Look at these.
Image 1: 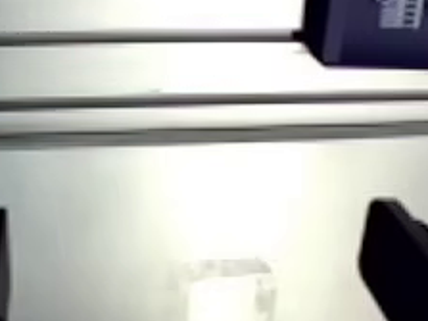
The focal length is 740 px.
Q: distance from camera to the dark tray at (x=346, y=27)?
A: Roughly 549 millimeters from the viewpoint.
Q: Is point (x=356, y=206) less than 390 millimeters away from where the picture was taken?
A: No.
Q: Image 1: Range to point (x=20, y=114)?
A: Roughly 525 millimeters.
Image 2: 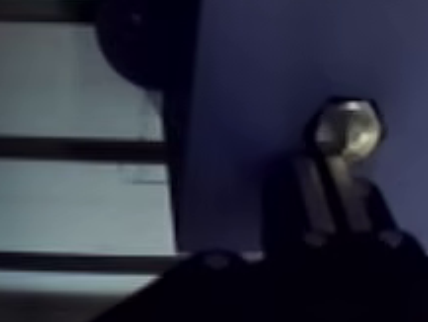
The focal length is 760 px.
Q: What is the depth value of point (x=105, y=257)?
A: Depth: 287 millimeters.
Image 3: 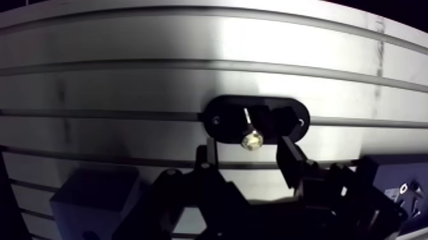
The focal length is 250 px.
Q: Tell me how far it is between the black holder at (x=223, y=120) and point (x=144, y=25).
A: Around 114 millimeters.
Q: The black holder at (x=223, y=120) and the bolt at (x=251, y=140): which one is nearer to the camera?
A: The bolt is in front.
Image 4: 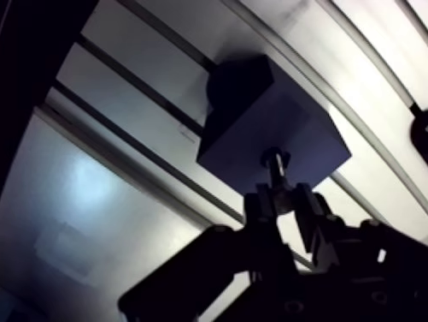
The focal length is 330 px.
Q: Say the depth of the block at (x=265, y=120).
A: Estimated at 197 millimeters.
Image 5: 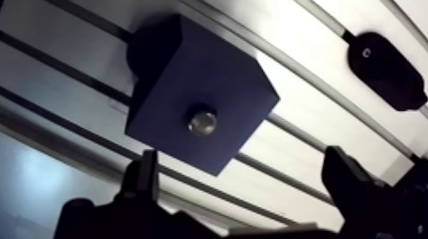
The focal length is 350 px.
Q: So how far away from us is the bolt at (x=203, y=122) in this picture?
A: 217 millimeters from the camera.
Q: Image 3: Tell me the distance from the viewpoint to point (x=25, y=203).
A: 267 millimeters or so.
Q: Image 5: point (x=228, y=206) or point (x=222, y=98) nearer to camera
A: Point (x=222, y=98), by the look of it.
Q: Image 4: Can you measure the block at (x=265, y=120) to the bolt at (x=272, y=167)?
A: Best guess: 29 millimeters.
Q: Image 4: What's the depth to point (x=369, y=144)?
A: Roughly 277 millimeters from the viewpoint.
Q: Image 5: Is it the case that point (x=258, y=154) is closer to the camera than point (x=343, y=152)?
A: No.
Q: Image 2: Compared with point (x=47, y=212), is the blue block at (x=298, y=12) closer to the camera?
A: Yes.
